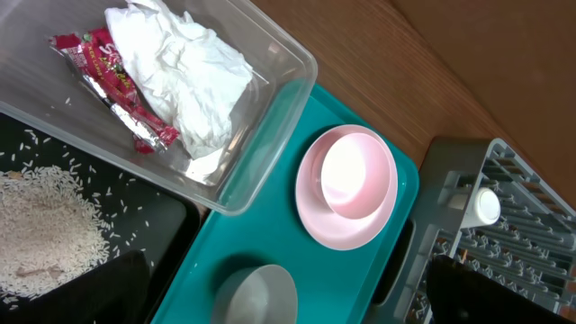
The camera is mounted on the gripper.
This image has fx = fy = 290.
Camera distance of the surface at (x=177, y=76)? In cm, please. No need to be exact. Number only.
31
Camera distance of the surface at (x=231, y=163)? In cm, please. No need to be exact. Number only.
37
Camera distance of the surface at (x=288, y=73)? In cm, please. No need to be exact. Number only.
34
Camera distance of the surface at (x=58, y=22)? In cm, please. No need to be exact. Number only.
29
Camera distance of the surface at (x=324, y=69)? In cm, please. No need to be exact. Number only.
43
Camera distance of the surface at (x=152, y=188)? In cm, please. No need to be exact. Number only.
34
